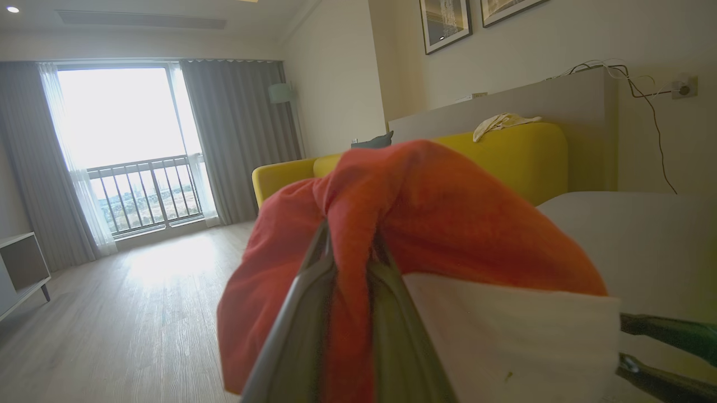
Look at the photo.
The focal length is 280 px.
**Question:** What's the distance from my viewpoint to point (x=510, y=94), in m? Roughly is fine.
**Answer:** 1.50 m

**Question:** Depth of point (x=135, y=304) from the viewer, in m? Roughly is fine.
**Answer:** 1.53 m

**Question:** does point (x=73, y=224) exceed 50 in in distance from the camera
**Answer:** yes

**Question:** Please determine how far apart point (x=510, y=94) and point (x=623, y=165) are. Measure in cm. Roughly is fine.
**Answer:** 64 cm

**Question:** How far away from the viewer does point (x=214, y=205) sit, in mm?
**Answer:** 3299 mm

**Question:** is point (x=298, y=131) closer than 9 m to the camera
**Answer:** yes

